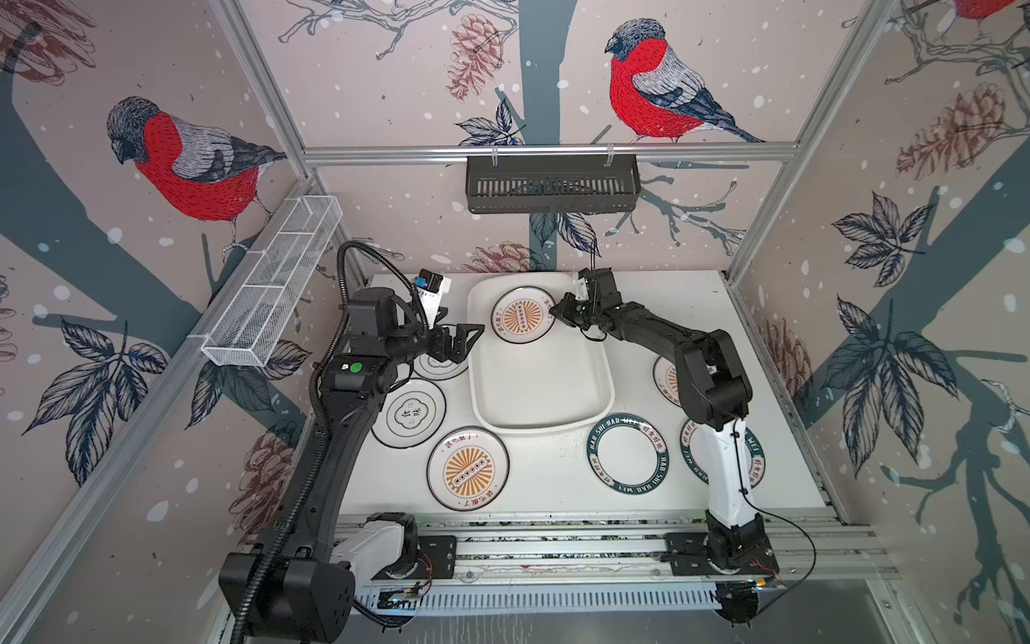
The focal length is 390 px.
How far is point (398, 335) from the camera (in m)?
0.612
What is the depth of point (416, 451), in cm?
87.6
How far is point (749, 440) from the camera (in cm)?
88.4
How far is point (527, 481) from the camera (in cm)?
83.9
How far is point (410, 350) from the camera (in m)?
0.616
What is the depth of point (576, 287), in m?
1.091
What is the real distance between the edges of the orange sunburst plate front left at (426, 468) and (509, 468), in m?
0.182
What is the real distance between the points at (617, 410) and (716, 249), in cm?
62.0
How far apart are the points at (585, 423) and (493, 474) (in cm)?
22.9
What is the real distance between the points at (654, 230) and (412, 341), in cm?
82.9
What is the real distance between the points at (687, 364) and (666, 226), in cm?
67.3
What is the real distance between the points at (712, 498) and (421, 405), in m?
0.648
